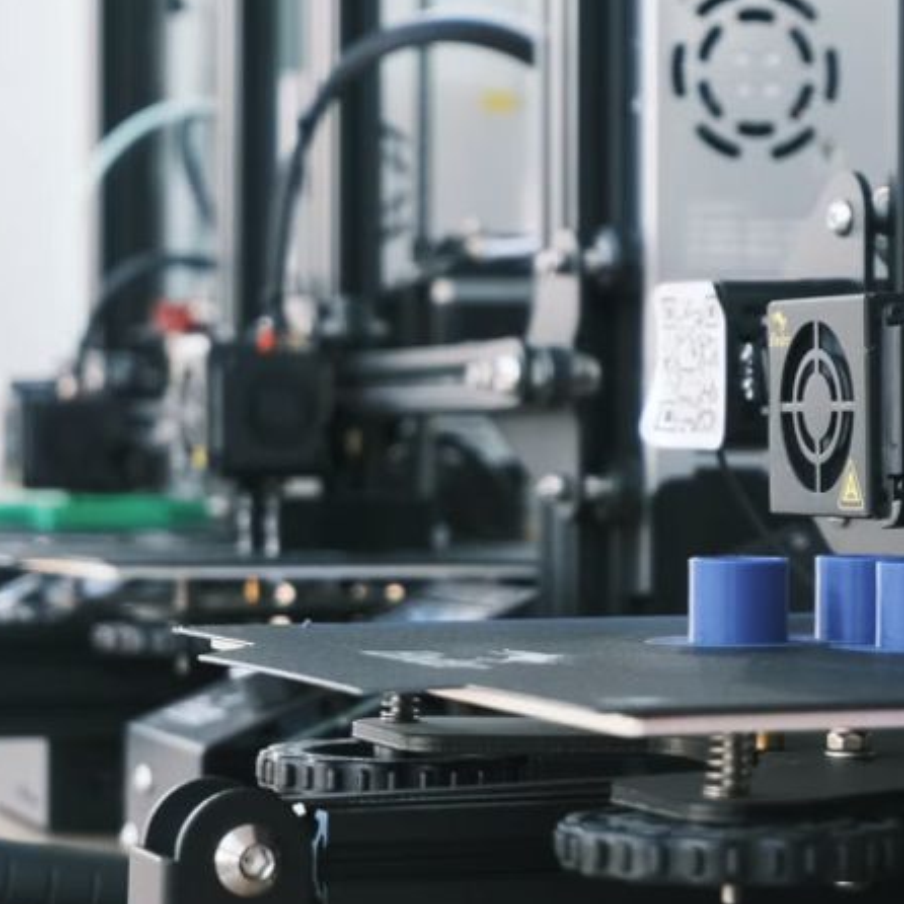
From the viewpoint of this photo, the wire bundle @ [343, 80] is 5.3 feet away.
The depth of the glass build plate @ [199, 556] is 4.6 feet.
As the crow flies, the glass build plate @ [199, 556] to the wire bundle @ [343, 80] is 0.9 feet.
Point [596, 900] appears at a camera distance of 3.0 feet.
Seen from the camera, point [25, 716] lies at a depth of 4.6 feet.
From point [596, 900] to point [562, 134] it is 1.8 feet.
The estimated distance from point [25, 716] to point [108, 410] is 1.5 feet.
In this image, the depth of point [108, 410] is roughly 6.1 feet.
